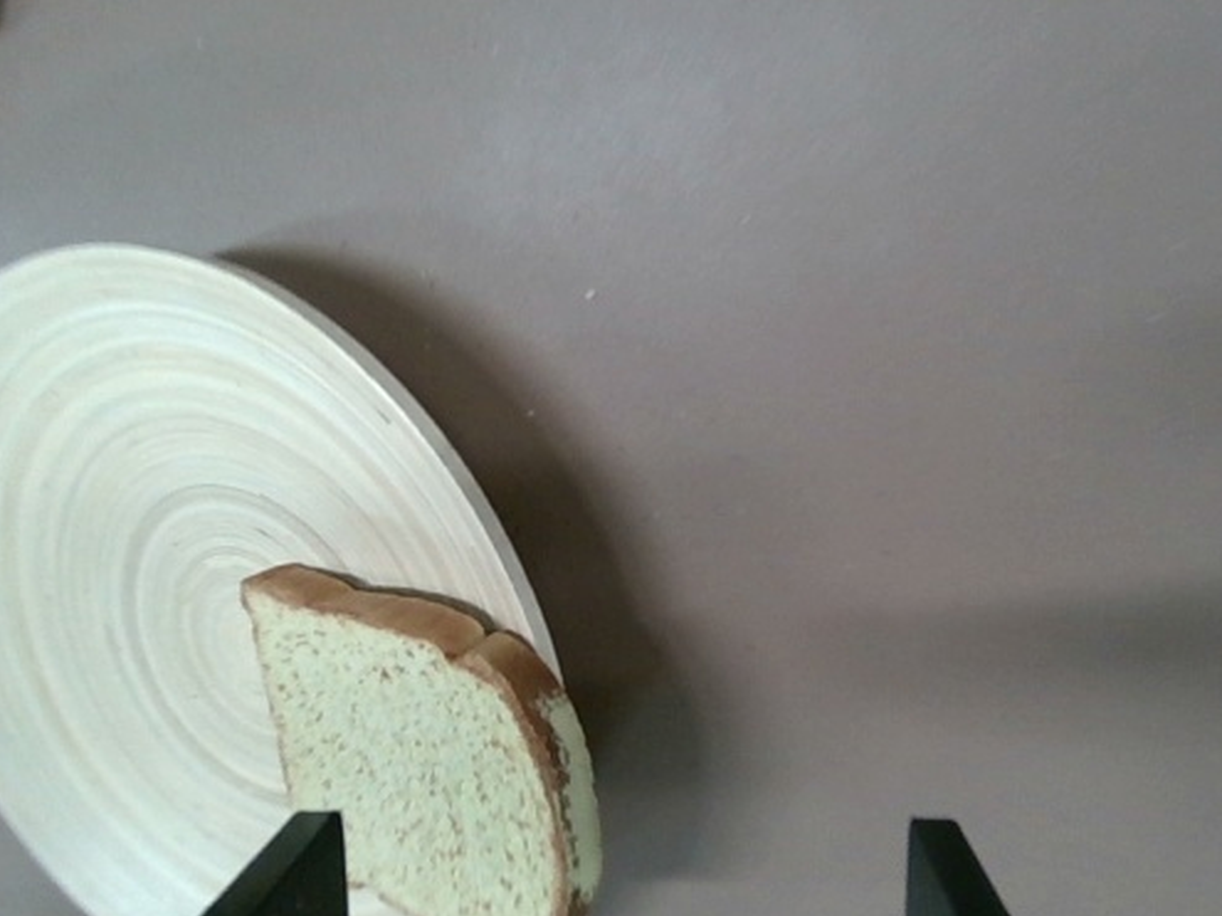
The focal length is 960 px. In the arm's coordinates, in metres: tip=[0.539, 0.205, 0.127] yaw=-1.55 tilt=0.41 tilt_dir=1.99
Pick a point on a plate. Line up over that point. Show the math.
Plate: at (139, 430)
Spot straight below the gripper: (820, 583)
Error right in the picture ≈ -0.241 m
Error up in the picture ≈ 0.034 m
Picture right, in the arm's axes = (cos(yaw), sin(yaw)) = (cos(-1.55), sin(-1.55)) = (0.021, -1.000)
Picture up, in the arm's axes = (-sin(yaw), cos(yaw)) = (1.000, 0.021)
Move = error right × picture right + error up × picture up = -0.241 × (0.021, -1.000) + 0.034 × (1.000, 0.021) = (0.029, 0.242) m
Target = tip + move = (0.539, 0.205) + (0.029, 0.242) = (0.568, 0.447) m
Length of the move = √(0.029² + 0.242²) = 0.244 m
Lined up before the move (within 0.02 m)? 0.244 ≥ 0.02, so no
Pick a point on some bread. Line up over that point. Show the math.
Bread: at (425, 727)
Spot straight below the gripper: (820, 583)
Error right in the picture ≈ -0.106 m
Error up in the picture ≈ -0.041 m
Picture right, in the arm's axes = (cos(yaw), sin(yaw)) = (cos(-1.55), sin(-1.55)) = (0.021, -1.000)
Picture up, in the arm's axes = (-sin(yaw), cos(yaw)) = (1.000, 0.021)
Move = error right × picture right + error up × picture up = -0.106 × (0.021, -1.000) + (-0.041) × (1.000, 0.021) = (-0.043, 0.105) m
Target = tip + move = (0.539, 0.205) + (-0.043, 0.105) = (0.496, 0.310) m
Length of the move = √((-0.043)² + 0.105²) = 0.113 m
Lined up before the move (within 0.02 m)? 0.113 ≥ 0.02, so no
